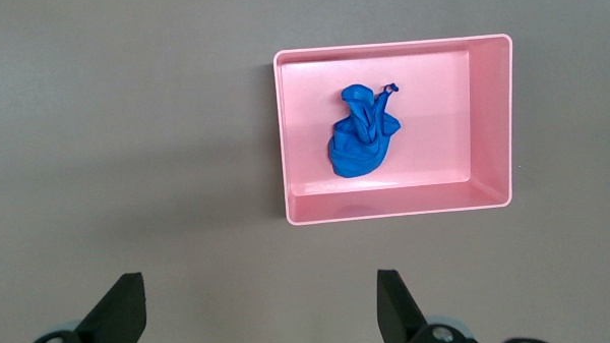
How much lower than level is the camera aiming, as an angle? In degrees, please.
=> 75°.
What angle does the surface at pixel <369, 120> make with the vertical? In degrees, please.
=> 75°.
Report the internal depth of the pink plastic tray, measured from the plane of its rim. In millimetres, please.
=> 87 mm.
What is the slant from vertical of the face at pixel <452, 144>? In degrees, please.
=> 90°.
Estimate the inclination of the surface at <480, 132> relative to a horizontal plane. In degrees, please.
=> 83°.
